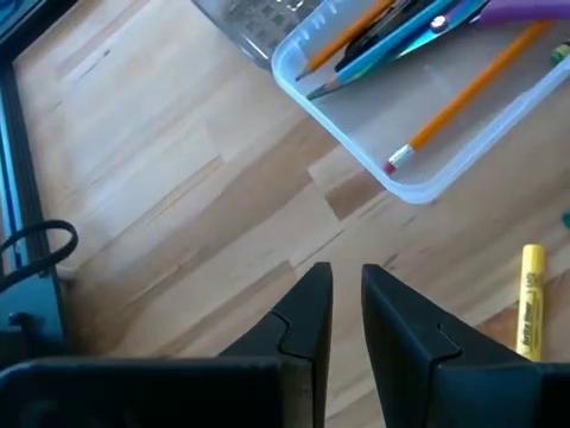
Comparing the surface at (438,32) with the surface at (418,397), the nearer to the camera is the surface at (418,397).
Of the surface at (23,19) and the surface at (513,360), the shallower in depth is the surface at (513,360).
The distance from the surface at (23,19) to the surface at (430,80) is 18.4 inches.
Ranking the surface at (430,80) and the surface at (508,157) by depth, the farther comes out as the surface at (430,80).
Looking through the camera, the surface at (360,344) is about 8.0 inches away.
